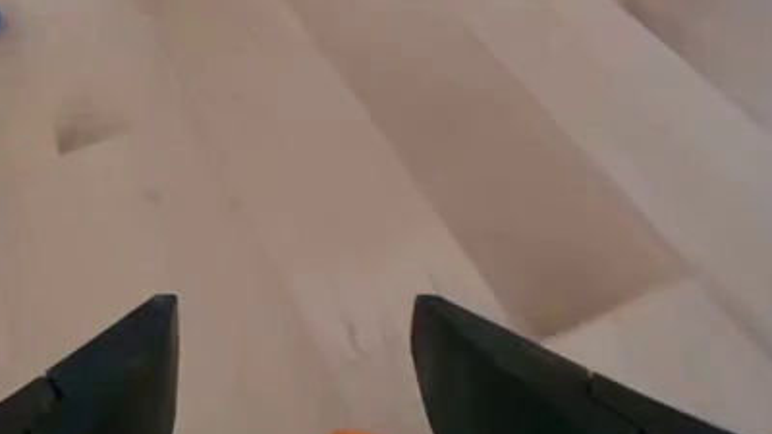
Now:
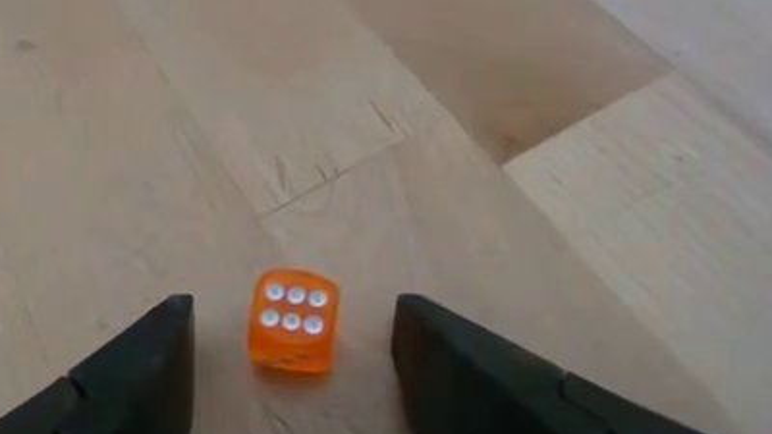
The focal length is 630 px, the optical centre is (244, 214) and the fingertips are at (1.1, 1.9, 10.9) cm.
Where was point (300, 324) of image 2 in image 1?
out of view
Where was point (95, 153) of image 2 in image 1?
[203, 300]
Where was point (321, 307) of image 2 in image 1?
out of view
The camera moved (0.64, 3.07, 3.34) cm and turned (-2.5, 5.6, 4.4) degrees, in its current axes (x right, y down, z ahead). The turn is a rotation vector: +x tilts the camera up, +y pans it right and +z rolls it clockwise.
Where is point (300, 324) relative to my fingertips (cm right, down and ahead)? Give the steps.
In image 1: out of view, so can't triangulate
Estimated depth ~ 10.1 cm
Right of the camera = (x - centre x) * depth / focal length = (300 - 244) * 10.1 / 630 = 0.9 cm
Down from the camera = (y - centre y) * depth / focal length = (324 - 214) * 10.1 / 630 = 1.8 cm
From the fingertips = (right, down, depth) - fingertips = (0.9, 1.8, 10.1) - (1.1, 1.9, 10.9) = (-0.2, -0.1, -0.8) cm
Between the fingers? yes
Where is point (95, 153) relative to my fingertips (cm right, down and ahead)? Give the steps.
In image 1: (203, 300)
Lens distortion: small
With the camera's turn undone = (203, 300) rotated by (2.5, -5.6, -4.4) degrees = (147, 278)
Disparity in y = 278 - 153 = 125 px
Pixels from centre = 278 - 214 = 64 px
Depth = (focal length * move down - pixels from centre * move ahead) / disparity = (630 * 3.07 - 64 * 3.34) / 125 = (1934.1 - 213.76) / 125 = 1720.34 / 125 = 13.8 cm
Right of the camera = (x - centre x) * depth / focal length = (95 - 244) * 13.8 / 630 = -3.3 cm
Down from the camera = (y - centre y) * depth / focal length = (153 - 214) * 13.8 / 630 = -1.3 cm
From the fingertips = (right, down, depth) - fingertips = (-3.3, -1.3, 13.8) - (1.1, 1.9, 10.9) = (-4.4, -3.2, 2.9) cm
Between the fingers? no
